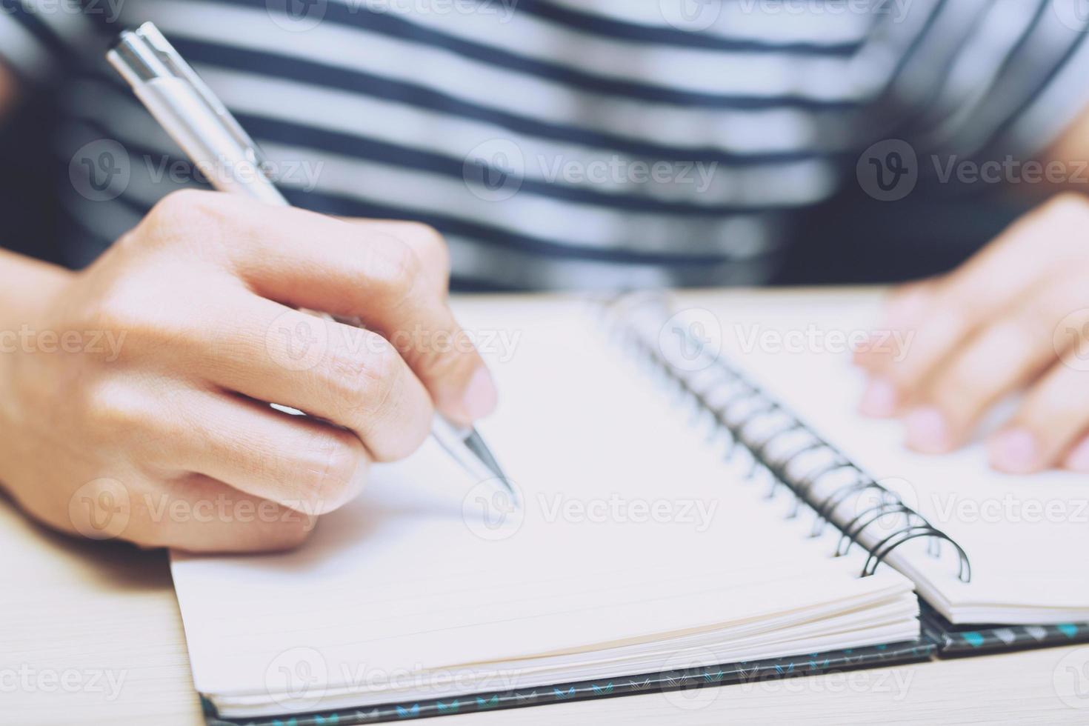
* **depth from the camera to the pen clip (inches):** 9.5
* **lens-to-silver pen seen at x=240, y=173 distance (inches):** 9.7
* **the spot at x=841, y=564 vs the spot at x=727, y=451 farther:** spot at x=727, y=451
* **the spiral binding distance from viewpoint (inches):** 10.3
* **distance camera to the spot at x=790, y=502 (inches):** 9.8
